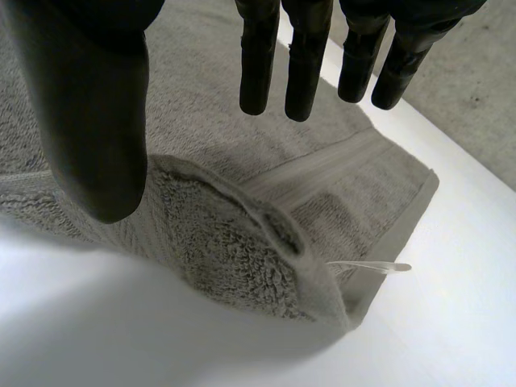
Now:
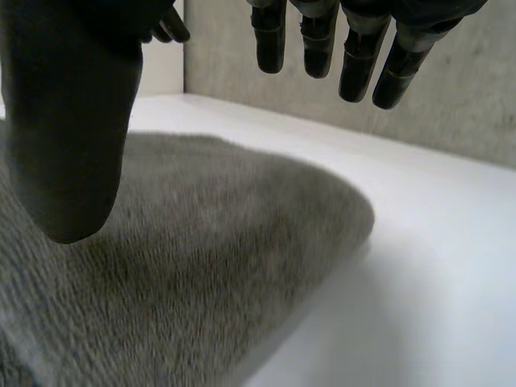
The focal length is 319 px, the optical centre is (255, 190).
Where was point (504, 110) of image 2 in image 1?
[504, 98]
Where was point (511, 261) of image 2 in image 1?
[454, 215]
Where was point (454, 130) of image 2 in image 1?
[454, 104]
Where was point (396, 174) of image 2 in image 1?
[390, 124]
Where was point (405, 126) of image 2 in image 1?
[413, 88]
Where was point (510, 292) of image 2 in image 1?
[444, 233]
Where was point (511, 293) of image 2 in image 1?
[444, 234]
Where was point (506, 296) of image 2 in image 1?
[440, 234]
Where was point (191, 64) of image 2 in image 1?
out of view
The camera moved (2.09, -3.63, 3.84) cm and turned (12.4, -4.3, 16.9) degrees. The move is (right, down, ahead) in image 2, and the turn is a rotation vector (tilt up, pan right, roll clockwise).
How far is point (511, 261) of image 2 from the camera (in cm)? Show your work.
In image 1: (454, 215)
Lens distortion: small
Without the rotation = (454, 215) rotated by (-12.4, 4.3, -16.9) degrees = (503, 220)
Parallax in y = 220 - 261 = -41 px
Pixels from centre = 220 - 190 = 30 px
Depth = (focal length · move down - pixels from centre · move ahead) / parallax = (319 · (-3.63) - 30 · 3.84) / (-41) = (-1157.97 - 115.2) / (-41) = -1273.17 / (-41) = 31.1 cm
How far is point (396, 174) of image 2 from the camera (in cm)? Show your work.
In image 1: (390, 124)
Lens distortion: small
Without the rotation = (390, 124) rotated by (-12.4, 4.3, -16.9) degrees = (398, 152)
Parallax in y = 152 - 174 = -22 px
Pixels from centre = 152 - 190 = -38 px
Depth = (focal length · move down - pixels from centre · move ahead) / parallax = (319 · (-3.63) - (-38) · 3.84) / (-22) = (-1157.97 - (-145.92)) / (-22) = -1012.05 / (-22) = 46.0 cm
